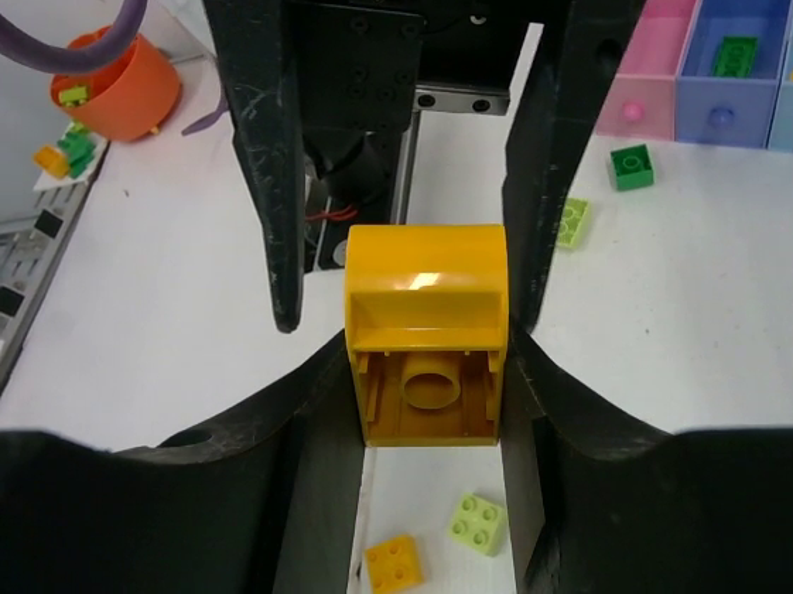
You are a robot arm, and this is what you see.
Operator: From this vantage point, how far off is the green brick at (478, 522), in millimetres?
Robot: 375 millimetres.
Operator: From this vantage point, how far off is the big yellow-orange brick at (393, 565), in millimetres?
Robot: 379 millimetres.
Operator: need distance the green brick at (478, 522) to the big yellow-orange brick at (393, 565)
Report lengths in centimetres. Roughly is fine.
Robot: 7 centimetres.
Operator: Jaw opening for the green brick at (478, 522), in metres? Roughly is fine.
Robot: 0.03 metres.
